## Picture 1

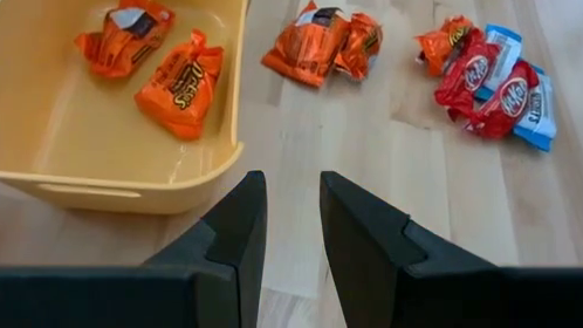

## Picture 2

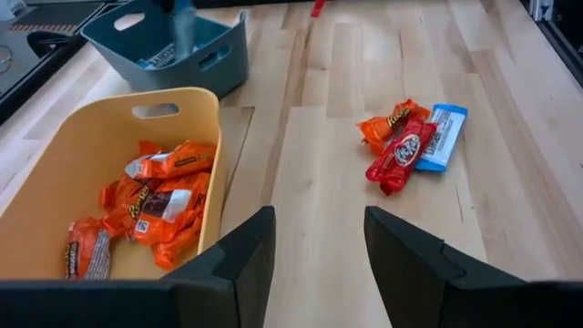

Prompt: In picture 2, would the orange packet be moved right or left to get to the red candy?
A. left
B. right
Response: B

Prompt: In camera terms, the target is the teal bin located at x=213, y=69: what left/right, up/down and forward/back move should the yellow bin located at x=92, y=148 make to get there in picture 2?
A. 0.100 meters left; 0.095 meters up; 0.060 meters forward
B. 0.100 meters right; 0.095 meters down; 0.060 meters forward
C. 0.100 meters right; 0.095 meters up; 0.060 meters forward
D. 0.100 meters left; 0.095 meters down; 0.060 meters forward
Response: C

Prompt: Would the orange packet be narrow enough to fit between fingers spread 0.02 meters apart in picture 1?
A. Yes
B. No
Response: B

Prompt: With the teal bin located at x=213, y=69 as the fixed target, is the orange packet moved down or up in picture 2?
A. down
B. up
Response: B

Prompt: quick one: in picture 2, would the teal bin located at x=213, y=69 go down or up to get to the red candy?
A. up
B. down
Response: B

